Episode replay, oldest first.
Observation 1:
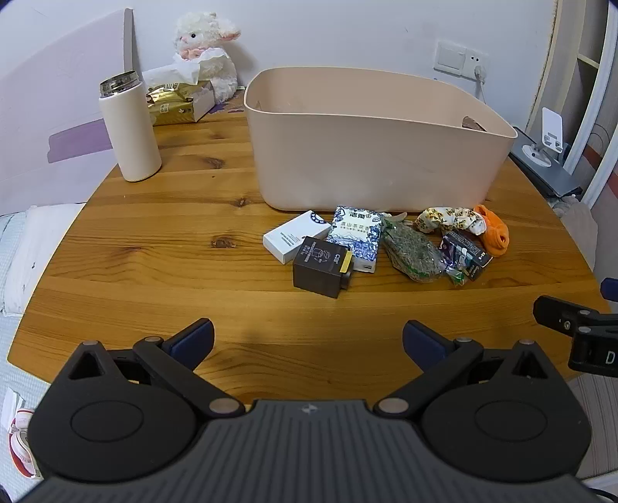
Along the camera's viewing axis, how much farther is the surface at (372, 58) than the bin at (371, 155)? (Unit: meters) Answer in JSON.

{"value_m": 0.355}

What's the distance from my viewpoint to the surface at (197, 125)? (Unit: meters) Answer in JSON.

{"value_m": 0.476}

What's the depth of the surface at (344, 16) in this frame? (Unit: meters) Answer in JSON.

{"value_m": 0.514}

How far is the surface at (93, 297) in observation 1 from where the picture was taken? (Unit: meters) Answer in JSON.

{"value_m": 0.223}

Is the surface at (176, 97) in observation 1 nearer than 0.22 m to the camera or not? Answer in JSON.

{"value": false}

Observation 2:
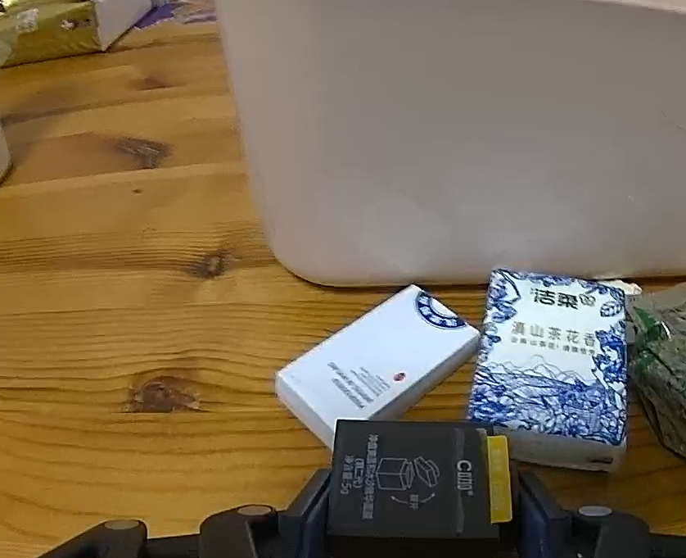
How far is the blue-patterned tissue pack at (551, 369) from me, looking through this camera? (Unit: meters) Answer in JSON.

{"value_m": 0.169}

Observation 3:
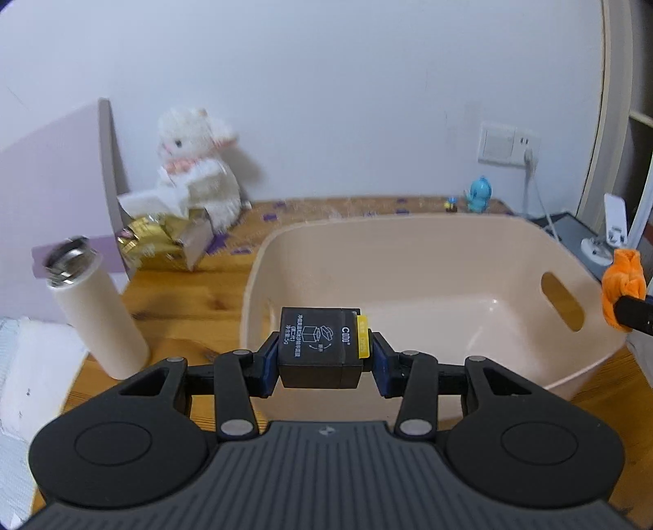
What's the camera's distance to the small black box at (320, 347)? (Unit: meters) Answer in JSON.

{"value_m": 0.128}

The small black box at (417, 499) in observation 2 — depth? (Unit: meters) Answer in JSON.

{"value_m": 0.125}

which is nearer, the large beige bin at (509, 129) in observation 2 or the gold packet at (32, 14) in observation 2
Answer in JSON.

{"value": "large beige bin"}

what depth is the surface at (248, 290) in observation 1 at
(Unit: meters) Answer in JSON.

{"value_m": 0.241}

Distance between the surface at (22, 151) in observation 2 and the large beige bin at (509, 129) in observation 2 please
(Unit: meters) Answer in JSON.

{"value_m": 0.295}

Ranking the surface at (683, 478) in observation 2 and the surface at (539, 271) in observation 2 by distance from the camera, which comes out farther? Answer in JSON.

{"value": "surface at (539, 271) in observation 2"}

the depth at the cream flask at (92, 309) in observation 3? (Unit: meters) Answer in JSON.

{"value_m": 0.211}

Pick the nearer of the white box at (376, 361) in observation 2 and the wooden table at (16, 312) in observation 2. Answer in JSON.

{"value": "white box"}

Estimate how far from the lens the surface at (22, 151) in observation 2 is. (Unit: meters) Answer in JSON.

{"value_m": 0.329}

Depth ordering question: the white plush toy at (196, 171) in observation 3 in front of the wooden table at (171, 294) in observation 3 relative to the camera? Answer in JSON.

{"value": false}

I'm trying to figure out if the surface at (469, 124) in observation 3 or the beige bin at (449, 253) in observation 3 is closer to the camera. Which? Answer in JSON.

{"value": "beige bin at (449, 253) in observation 3"}

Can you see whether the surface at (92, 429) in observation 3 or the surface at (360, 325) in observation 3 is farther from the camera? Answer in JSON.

{"value": "surface at (360, 325) in observation 3"}

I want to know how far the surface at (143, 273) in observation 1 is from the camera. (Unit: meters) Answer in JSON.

{"value_m": 0.247}

